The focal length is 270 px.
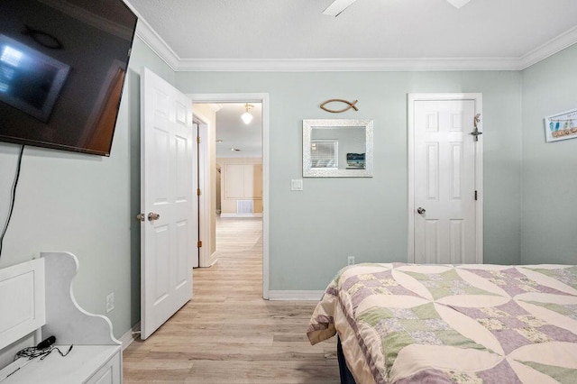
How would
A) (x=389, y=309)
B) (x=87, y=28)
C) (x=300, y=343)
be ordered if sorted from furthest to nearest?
(x=300, y=343)
(x=87, y=28)
(x=389, y=309)

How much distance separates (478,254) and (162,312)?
122 inches

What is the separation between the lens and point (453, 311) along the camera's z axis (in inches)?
42.2

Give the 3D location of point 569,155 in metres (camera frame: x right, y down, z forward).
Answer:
(2.43, -0.32, 2.36)

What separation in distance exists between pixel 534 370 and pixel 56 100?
6.51 feet

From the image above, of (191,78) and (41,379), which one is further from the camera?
(191,78)

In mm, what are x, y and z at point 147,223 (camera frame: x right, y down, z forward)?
(-1073, 237, 2070)

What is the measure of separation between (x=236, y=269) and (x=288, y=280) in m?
1.30

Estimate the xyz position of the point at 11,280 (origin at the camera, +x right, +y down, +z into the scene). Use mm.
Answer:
(-1113, 357, 1093)

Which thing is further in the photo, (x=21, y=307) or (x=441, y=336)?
(x=21, y=307)

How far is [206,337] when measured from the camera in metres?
2.12

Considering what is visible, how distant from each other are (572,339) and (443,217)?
2.11 metres

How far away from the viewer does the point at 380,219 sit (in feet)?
9.34

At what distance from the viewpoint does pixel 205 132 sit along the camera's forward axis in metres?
3.95

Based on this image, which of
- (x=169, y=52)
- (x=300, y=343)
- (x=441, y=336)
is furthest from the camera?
(x=169, y=52)

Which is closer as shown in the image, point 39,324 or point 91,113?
point 39,324

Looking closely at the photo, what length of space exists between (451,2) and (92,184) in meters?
2.40

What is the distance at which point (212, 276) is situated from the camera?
3584mm

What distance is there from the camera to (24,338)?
3.93 feet

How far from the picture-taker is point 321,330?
5.18 ft

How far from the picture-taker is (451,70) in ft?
9.25

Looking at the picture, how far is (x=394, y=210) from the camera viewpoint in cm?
284

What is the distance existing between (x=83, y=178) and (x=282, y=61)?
2.06 m
